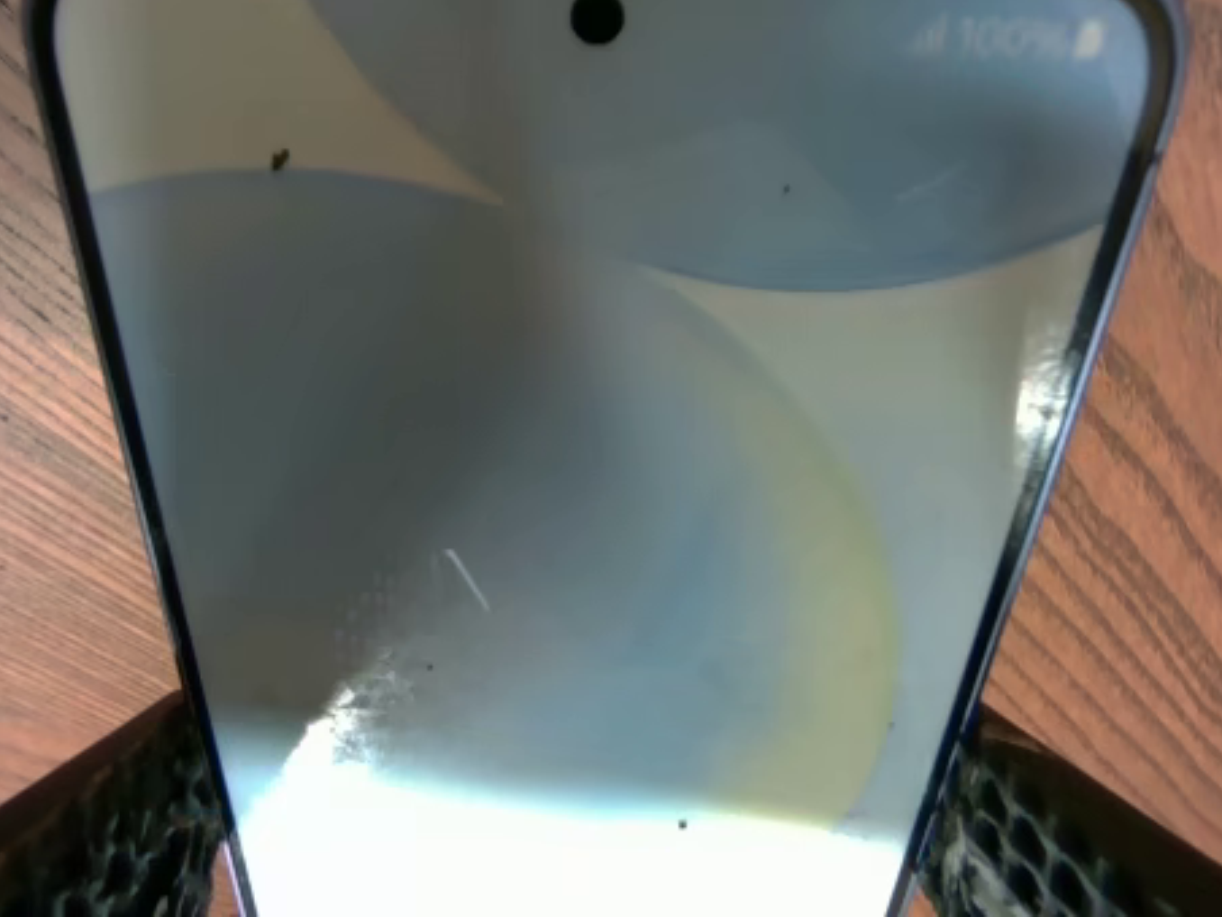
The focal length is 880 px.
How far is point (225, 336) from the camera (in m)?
0.068
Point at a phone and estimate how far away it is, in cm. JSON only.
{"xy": [604, 239], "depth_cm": 6.3}
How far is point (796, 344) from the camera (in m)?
0.066
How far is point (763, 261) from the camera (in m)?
0.063
